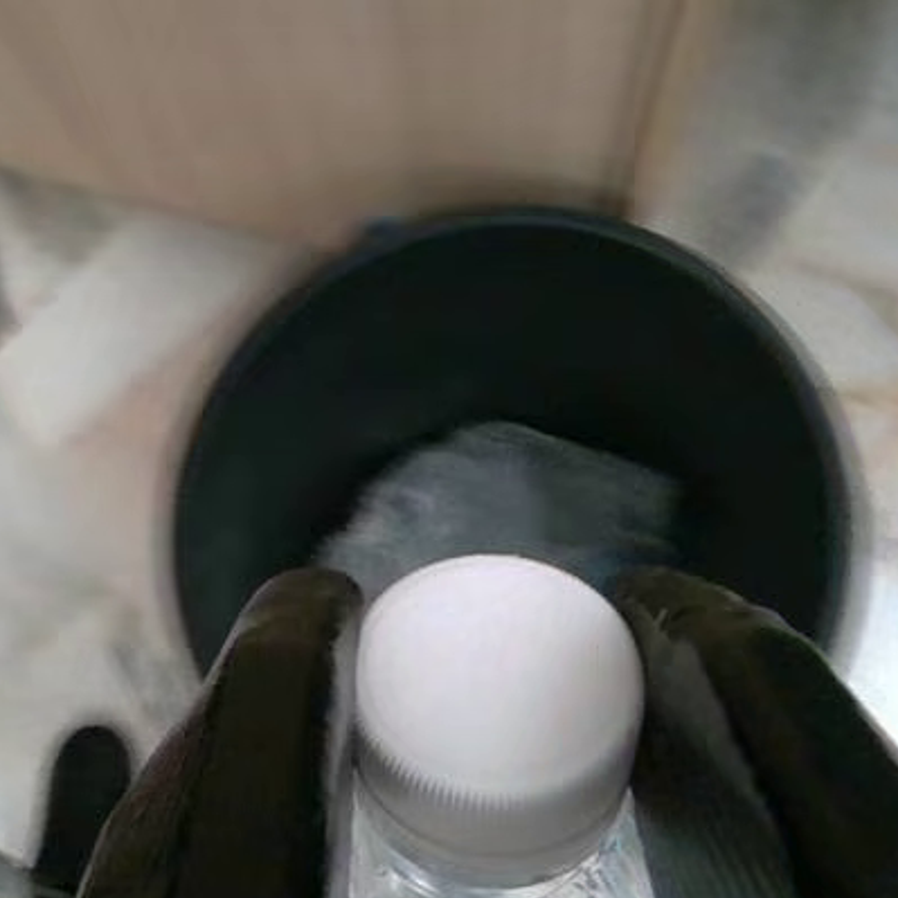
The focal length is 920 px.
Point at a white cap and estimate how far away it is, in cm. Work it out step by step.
Pixel: (498, 674)
Endpoints: (500, 557), (500, 881)
Span in the image = 881 - 557 = 324 px
Real span ≈ 3.2 cm
Distance from the camera = focal length * real span / span in the image = 920 * 3.2 / 324 = 9.1 cm
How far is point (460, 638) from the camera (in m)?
0.090
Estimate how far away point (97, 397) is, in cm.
75.5
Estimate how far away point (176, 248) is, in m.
0.770
